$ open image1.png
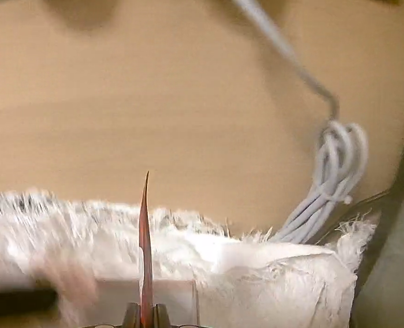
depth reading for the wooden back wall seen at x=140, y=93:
28.6 centimeters
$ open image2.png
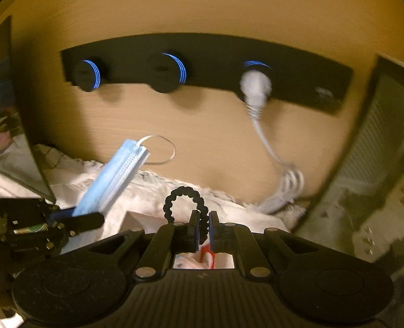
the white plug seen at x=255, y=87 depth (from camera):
22.3 centimeters
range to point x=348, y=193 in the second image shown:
25.2 centimeters
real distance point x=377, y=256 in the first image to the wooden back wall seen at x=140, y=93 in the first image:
23.9 centimeters
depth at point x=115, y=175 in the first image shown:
32.7 centimeters
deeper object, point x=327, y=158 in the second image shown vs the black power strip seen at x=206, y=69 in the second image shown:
point x=327, y=158 in the second image shown
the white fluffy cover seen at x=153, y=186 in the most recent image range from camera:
39.2 centimeters
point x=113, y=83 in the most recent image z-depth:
31.2 centimeters
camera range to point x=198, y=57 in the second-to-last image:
26.9 centimeters
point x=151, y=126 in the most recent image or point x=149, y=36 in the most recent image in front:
point x=149, y=36 in the most recent image
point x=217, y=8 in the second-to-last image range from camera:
24.8 centimeters
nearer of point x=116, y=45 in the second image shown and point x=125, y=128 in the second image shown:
point x=116, y=45 in the second image shown
